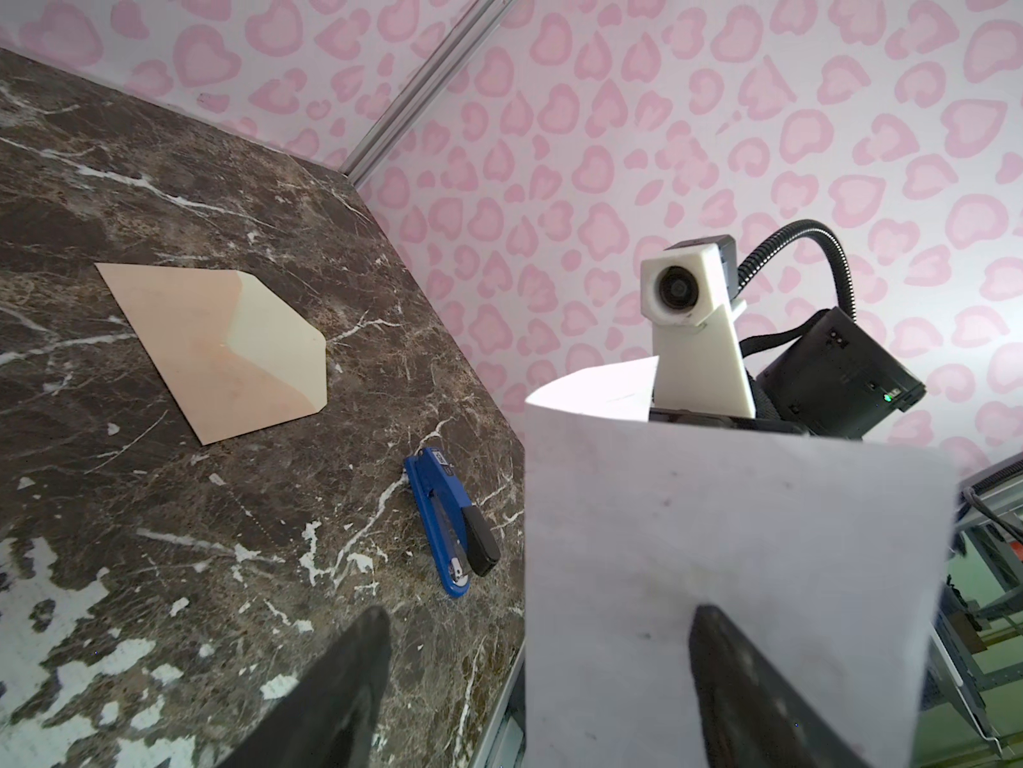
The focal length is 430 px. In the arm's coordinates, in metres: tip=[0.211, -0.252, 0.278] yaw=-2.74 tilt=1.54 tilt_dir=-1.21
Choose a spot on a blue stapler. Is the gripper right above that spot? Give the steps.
Blue stapler: at (459, 537)
Where the gripper would land: below the picture
Gap right in the picture ~ 0.152 m
Gap up in the picture ~ 0.263 m
Picture right, in the arm's axes = (cos(yaw), sin(yaw)) = (cos(-2.74), sin(-2.74)) = (-0.920, -0.391)
Picture up, in the arm's axes = (-sin(yaw), cos(yaw)) = (0.391, -0.920)
Move = gap right * picture right + gap up * picture up = 0.152 * (-0.920, -0.391) + 0.263 * (0.391, -0.920) = (-0.037, -0.301) m
New position = tip + move = (0.211, -0.252) + (-0.037, -0.301) = (0.174, -0.553) m
Length of the move = sqrt((-0.037)**2 + (-0.301)**2) = 0.303 m
Lined up (within 0.02 m)? 0.303 >= 0.02, so no
